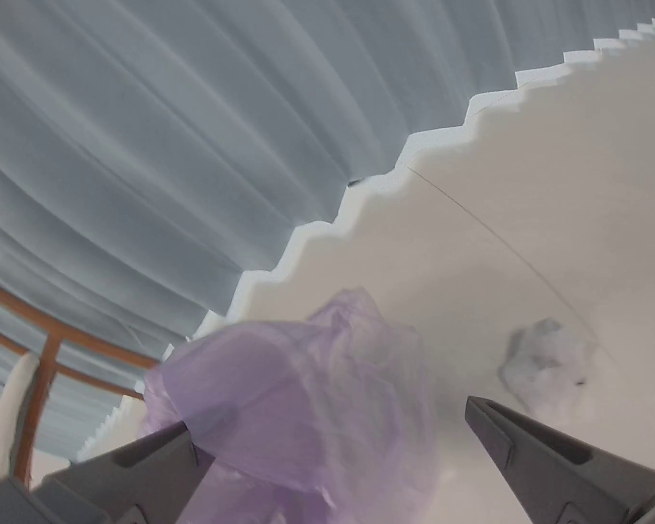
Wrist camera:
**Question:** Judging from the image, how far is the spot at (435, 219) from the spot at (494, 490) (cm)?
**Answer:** ~43.0 centimeters

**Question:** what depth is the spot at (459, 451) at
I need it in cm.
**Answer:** ~21.8 centimeters

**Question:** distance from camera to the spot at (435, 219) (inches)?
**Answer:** ~17.4 inches

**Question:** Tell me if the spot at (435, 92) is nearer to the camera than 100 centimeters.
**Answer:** yes

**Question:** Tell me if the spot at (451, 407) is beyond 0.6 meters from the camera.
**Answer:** no

